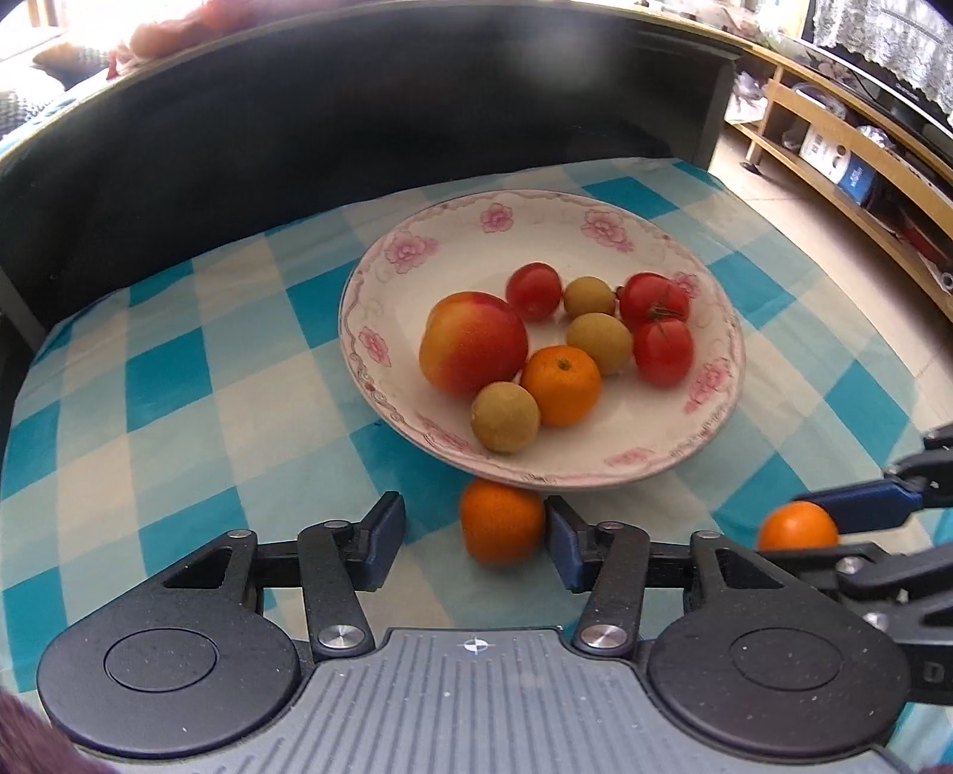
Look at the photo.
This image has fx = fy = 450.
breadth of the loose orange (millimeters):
29
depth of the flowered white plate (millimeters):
240
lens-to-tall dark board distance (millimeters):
234
